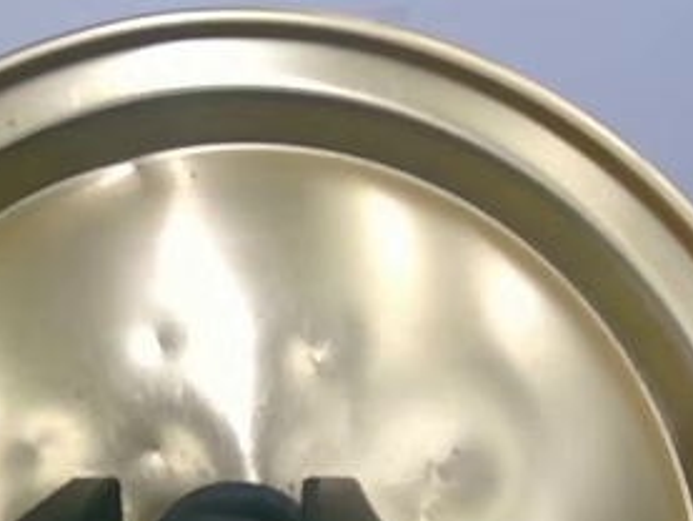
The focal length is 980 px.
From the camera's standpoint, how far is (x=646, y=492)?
145 mm

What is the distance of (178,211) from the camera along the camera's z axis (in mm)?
151

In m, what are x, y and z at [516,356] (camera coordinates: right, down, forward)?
(0.026, 0.015, 0.149)

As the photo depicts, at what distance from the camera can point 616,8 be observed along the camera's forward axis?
1.204 ft

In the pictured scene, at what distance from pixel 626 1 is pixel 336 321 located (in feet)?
0.868

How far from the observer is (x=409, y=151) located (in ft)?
0.495

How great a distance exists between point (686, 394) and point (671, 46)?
25.8 cm

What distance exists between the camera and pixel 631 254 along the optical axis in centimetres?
14.2

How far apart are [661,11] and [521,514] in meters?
0.274

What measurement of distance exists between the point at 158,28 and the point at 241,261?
0.123 feet

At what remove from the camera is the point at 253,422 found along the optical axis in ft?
0.474

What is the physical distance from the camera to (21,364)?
147mm

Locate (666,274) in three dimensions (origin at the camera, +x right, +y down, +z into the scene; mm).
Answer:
(46, 2, 141)

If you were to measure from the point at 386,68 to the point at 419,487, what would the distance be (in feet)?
0.206

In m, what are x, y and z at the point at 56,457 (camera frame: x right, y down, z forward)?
(-0.044, 0.030, 0.145)

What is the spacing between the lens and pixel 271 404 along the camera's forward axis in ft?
0.477

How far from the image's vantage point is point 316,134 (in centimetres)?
15.2
